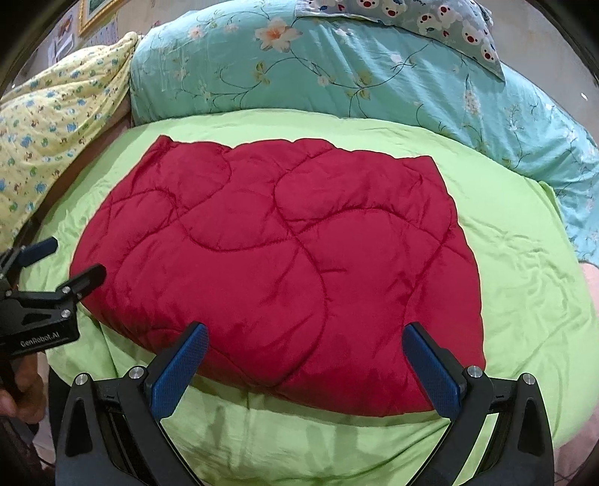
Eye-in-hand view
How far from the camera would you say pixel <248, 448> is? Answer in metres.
0.157 metres
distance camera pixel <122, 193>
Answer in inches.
9.4 inches
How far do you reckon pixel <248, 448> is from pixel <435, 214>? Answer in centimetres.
29.9 centimetres
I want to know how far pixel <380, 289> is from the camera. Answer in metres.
0.163 metres
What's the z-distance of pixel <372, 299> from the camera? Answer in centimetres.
16.0 centimetres
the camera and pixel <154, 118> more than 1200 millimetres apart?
no
